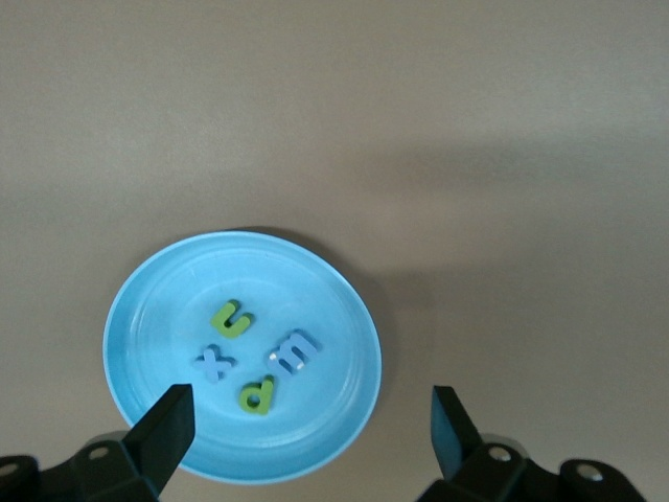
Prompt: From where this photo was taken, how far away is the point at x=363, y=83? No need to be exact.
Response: 27 cm

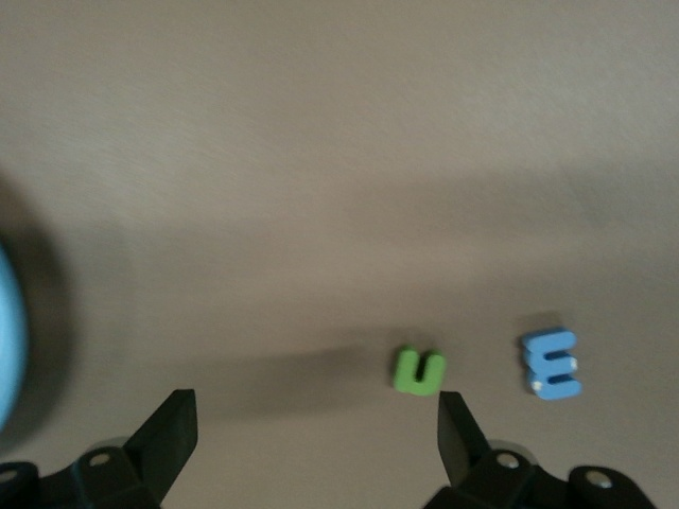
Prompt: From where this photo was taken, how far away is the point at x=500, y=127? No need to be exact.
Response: 20 cm

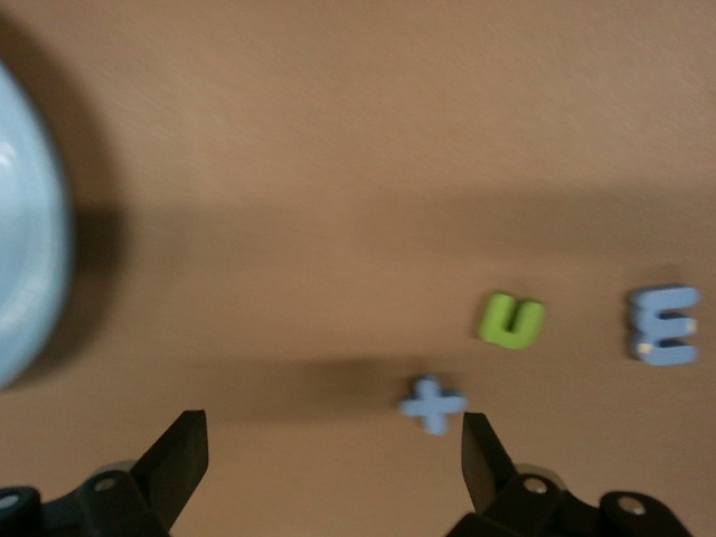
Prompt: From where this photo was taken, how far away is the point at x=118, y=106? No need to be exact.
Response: 19 cm

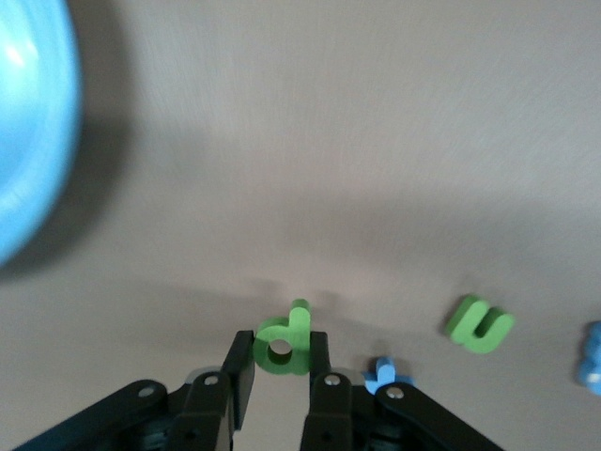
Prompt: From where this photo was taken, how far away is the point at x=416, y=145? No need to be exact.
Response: 16 cm

